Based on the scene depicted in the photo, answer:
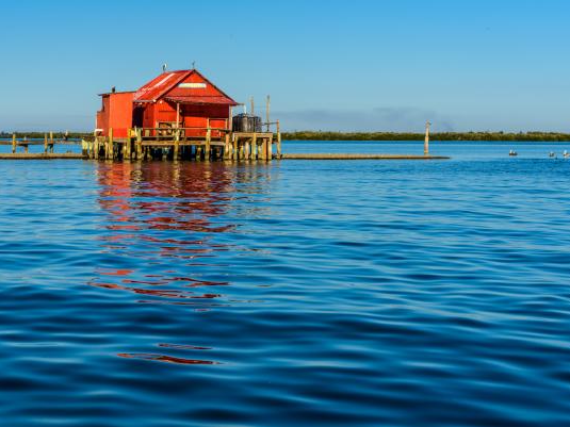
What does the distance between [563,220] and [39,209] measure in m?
14.7

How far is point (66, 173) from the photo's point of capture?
46163mm

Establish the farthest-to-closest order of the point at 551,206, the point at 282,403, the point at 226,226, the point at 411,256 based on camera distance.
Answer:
the point at 551,206, the point at 226,226, the point at 411,256, the point at 282,403

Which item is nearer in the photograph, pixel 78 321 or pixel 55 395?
pixel 55 395

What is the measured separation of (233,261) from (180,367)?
6.33 metres

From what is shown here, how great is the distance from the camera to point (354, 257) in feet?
46.4

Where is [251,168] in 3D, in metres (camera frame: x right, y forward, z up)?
(-2.06, 50.81, 2.79)

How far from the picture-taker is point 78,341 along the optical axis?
26.4 feet

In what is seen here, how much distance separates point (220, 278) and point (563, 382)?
233 inches

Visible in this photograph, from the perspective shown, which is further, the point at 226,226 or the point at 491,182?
the point at 491,182

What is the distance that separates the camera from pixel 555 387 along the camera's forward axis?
679 cm

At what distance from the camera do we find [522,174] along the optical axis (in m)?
54.1

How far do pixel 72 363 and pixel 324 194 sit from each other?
80.1 feet

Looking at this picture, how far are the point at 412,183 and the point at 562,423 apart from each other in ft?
112

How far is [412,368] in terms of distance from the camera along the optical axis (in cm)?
723

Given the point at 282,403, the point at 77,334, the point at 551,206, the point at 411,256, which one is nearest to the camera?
the point at 282,403

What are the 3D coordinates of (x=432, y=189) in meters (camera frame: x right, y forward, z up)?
(6.41, 35.54, 1.07)

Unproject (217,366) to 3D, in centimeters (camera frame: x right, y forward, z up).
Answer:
(-59, 720, -135)

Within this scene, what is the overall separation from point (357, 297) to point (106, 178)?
30040 millimetres

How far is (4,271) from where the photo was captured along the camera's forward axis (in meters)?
12.3

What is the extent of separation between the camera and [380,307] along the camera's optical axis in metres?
9.85

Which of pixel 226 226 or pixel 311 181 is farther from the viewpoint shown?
pixel 311 181

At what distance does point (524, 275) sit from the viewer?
12476mm
